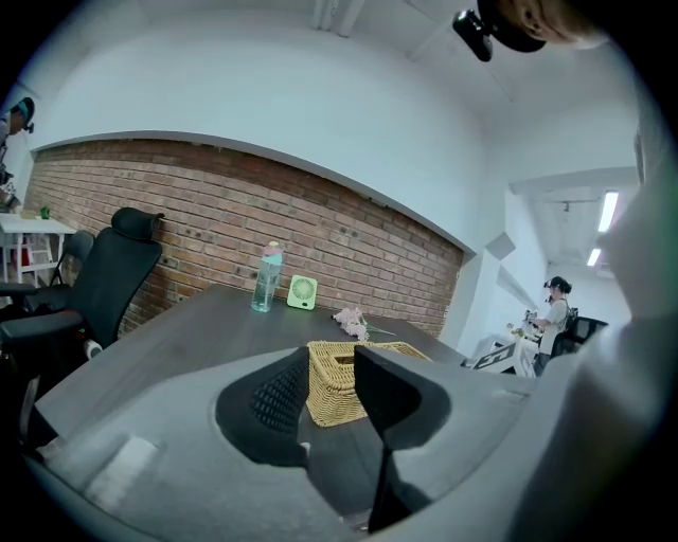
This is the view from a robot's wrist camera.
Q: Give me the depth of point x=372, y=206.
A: 91.2 cm, roughly.
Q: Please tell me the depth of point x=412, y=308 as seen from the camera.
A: Somewhere near 109.6 cm.
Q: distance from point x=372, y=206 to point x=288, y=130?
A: Roughly 60.9 cm.
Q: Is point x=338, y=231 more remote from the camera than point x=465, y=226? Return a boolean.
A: false
